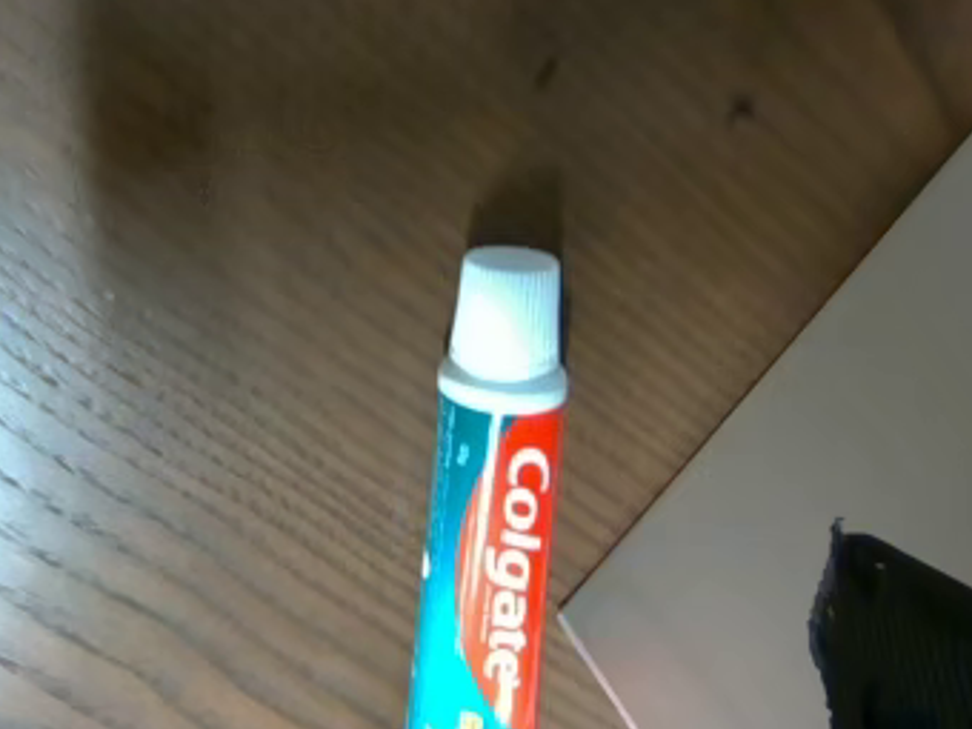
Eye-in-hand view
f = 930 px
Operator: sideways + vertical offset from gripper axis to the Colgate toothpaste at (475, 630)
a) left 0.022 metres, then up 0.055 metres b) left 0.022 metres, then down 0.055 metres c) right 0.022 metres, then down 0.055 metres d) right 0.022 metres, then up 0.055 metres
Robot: c
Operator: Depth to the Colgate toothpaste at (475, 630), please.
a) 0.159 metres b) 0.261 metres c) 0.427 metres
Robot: a
